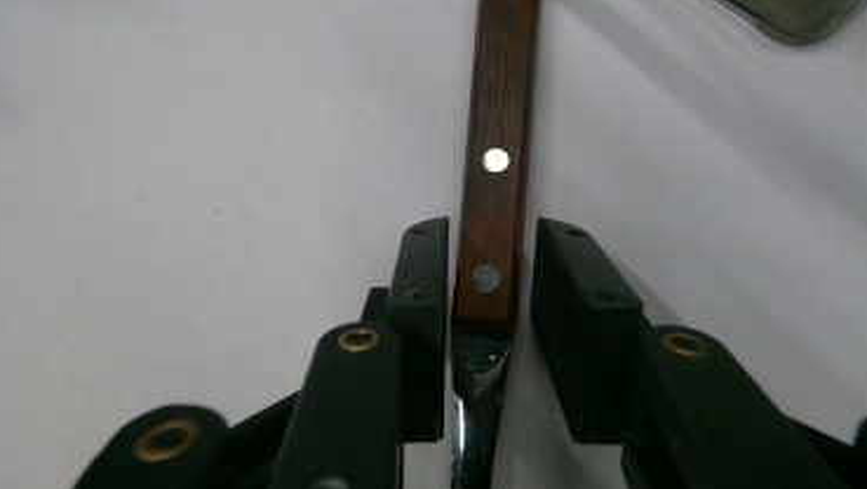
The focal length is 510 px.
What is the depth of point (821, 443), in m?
0.058
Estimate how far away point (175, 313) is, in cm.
11.8
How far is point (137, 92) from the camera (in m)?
0.143
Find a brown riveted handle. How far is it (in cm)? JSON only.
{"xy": [485, 309], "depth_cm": 8.5}
